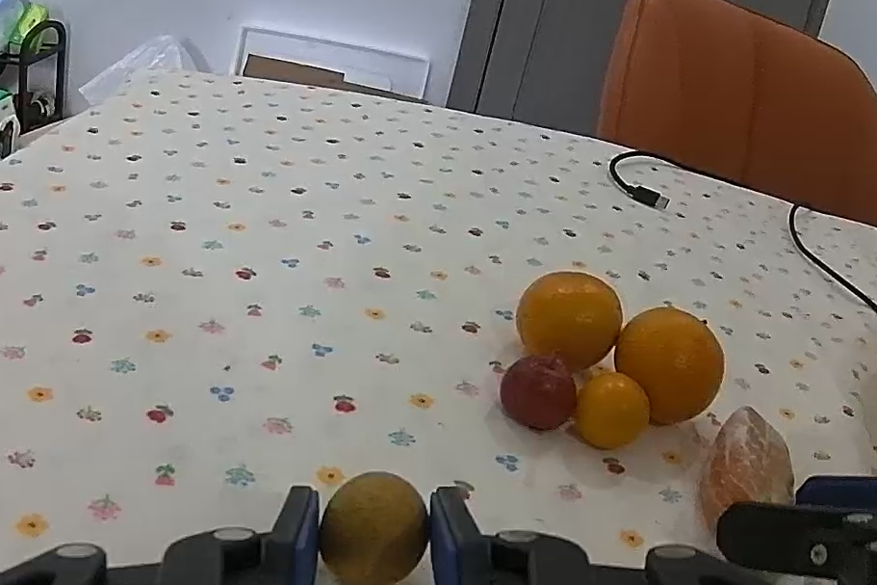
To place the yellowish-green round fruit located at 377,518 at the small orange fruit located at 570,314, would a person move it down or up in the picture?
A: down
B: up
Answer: B: up
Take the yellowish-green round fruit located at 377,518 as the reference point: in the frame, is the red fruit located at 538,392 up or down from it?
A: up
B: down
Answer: A: up
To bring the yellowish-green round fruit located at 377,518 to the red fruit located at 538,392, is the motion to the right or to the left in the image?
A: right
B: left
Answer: A: right
